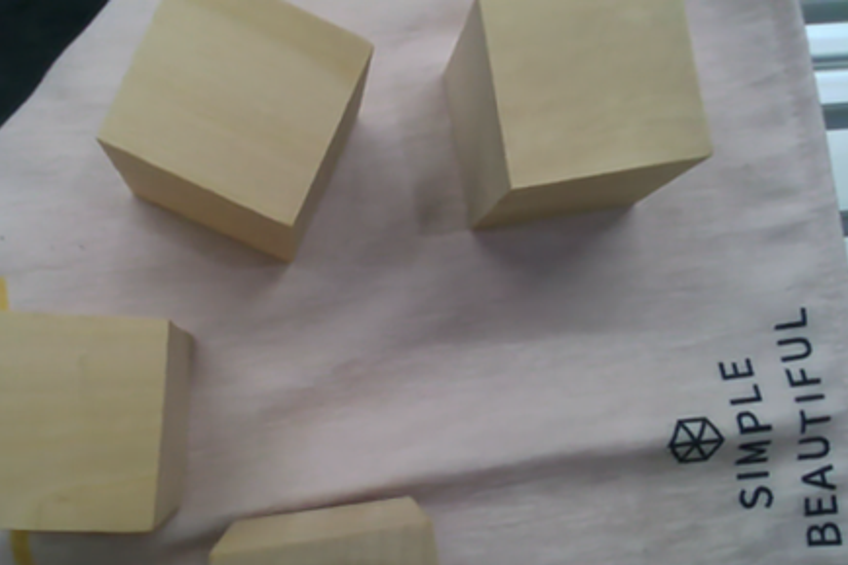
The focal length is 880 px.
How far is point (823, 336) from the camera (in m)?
0.307
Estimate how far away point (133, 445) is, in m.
0.240
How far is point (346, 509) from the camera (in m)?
0.285
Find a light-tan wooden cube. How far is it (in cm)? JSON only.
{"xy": [326, 562], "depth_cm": 24.1}
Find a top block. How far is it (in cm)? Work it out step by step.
Location: (578, 110)
Opposite edges: (452, 118), (697, 80)
Size in pixels = sqrt((697 - 452)^2 + (118 - 80)^2) = 248 px
True size: about 7.7 cm
Distance from the camera = focal length * true size / size in pixels = 880 * 7.7 / 248 = 27.3 cm
